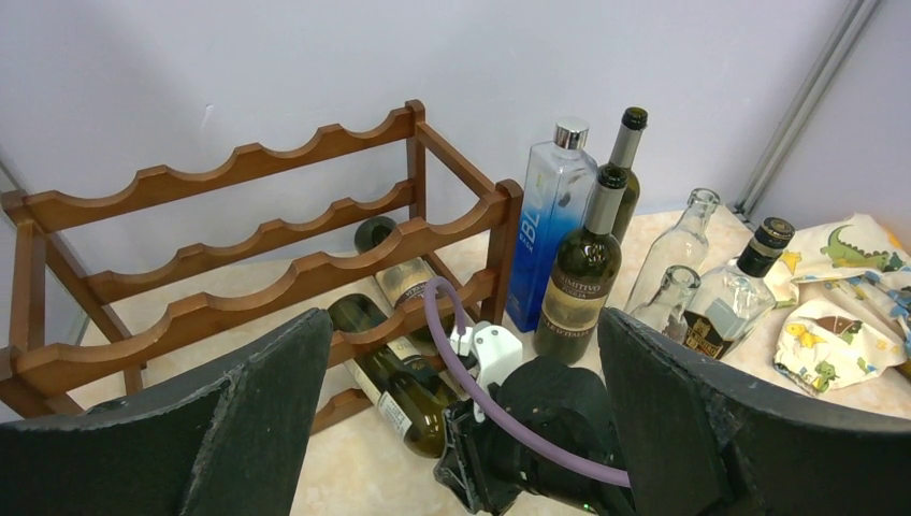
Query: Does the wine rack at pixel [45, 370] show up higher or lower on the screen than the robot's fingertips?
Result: The wine rack at pixel [45, 370] is lower in the picture.
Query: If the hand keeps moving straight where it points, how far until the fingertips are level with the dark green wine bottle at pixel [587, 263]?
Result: 241 mm.
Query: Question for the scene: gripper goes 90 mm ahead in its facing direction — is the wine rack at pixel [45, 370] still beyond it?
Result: no
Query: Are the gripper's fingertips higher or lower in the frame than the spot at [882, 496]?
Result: The gripper's fingertips are higher in the frame.
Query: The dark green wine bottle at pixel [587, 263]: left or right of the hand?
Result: Right, no doubt.
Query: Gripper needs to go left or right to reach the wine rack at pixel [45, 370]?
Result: Hmm, left.
